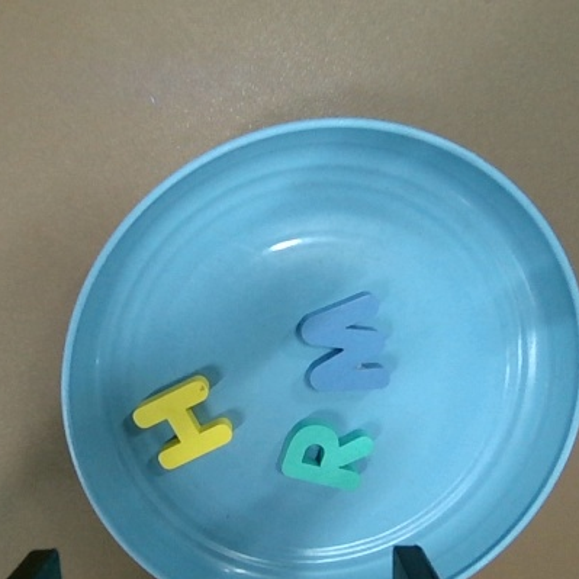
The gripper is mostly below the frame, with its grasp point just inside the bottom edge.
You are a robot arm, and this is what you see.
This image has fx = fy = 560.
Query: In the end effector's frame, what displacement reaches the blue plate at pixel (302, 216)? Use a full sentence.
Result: Relative to the jaws and in their own frame, the blue plate is 2.5 cm right, 10.3 cm up and 5.6 cm forward.
